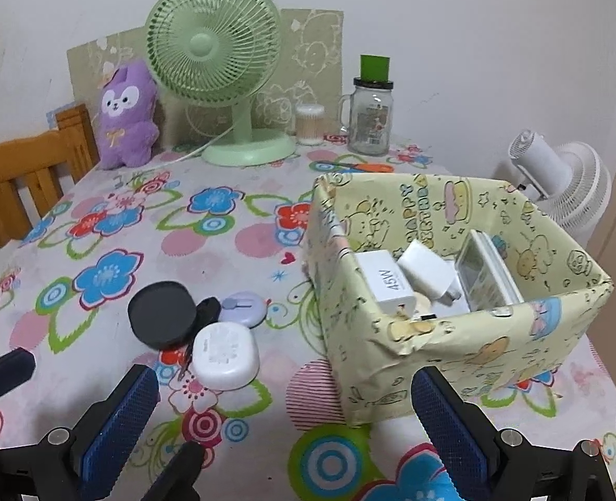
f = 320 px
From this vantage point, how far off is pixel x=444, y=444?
around 7.7 cm

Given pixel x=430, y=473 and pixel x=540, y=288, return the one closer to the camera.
pixel x=430, y=473

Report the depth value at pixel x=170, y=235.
around 34.7 cm

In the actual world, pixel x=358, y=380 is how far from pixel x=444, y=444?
around 6.6 cm

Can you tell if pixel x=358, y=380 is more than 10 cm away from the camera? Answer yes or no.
yes

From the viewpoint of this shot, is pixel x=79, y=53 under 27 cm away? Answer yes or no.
no

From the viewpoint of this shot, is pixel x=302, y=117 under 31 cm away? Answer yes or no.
no

